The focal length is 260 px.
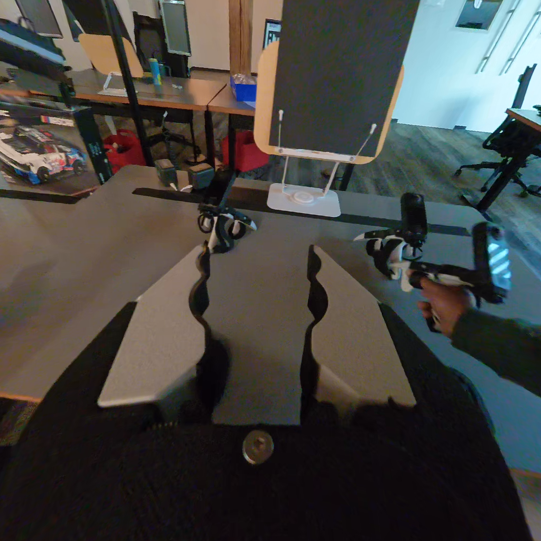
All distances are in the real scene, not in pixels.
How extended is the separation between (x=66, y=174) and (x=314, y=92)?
764 millimetres

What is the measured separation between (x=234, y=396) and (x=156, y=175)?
2.493 ft

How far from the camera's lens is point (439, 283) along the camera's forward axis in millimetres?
456

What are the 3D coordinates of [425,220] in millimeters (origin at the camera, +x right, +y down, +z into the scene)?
(321, -104, 547)

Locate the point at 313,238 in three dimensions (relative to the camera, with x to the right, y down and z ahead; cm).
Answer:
(11.3, -8.4, 69.0)

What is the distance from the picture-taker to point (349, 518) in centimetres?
4.2

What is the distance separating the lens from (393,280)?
608 mm

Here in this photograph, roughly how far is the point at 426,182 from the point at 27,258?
131.86 inches

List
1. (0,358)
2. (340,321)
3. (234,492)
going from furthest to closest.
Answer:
(0,358), (340,321), (234,492)

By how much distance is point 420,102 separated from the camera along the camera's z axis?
13.572 feet

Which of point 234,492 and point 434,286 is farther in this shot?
point 434,286

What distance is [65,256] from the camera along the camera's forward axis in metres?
0.553

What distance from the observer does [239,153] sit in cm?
251.6

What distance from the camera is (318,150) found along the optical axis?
2.260ft

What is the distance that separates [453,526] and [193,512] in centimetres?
4.2

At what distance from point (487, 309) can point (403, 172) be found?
2.878 metres

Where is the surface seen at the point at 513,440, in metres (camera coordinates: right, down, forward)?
(0.358, 0.251, 0.394)

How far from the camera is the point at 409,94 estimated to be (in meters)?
4.081

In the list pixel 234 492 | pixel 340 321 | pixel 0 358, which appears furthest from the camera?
pixel 0 358

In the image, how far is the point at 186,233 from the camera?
0.652 m

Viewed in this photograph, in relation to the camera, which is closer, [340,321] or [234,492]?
[234,492]

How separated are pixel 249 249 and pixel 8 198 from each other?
0.817m
